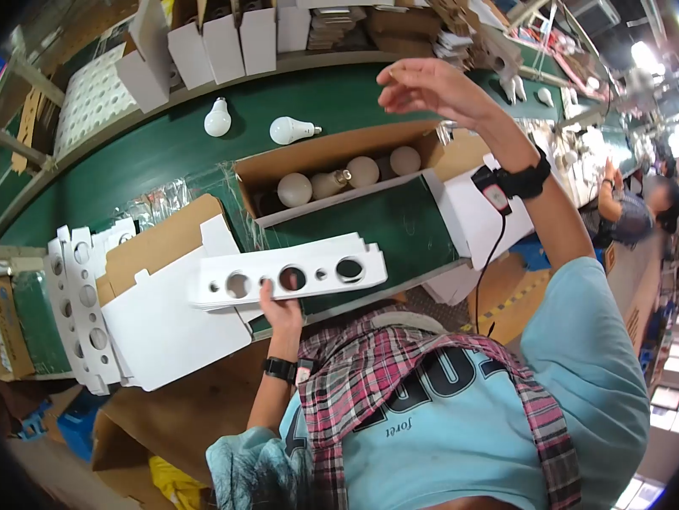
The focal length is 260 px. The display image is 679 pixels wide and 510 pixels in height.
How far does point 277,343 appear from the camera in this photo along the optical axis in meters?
0.439

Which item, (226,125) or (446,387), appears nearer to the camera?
(446,387)

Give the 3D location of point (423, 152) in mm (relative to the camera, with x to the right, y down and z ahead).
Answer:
(175, -212, 495)

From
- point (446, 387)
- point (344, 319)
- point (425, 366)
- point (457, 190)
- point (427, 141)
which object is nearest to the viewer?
point (446, 387)

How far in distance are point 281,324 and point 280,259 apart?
0.136 meters

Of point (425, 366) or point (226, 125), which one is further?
point (226, 125)

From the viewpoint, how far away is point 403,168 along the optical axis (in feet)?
1.645

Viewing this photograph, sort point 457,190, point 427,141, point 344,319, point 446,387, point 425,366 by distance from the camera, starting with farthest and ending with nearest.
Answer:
point 344,319 > point 457,190 > point 427,141 > point 425,366 > point 446,387

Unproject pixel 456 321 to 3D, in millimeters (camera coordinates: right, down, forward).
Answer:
(705, 410, 1440)

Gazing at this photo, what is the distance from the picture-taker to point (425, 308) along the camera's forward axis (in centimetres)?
141.5

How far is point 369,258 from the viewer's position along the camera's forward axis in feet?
1.695

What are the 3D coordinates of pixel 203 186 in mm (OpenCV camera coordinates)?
(-320, -157, 538)

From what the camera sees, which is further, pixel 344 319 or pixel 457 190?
pixel 344 319

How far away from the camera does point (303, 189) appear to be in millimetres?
471

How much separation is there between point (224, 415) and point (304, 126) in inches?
46.61

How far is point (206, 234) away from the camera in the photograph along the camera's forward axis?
0.520m

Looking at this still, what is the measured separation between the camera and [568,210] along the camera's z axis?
8.48 inches

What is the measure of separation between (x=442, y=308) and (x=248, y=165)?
4.470 feet

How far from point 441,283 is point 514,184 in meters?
1.130

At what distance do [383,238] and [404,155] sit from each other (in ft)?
0.673

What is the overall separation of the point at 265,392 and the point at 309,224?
1.196ft

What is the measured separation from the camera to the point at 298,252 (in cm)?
52.9

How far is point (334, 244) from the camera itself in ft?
1.746
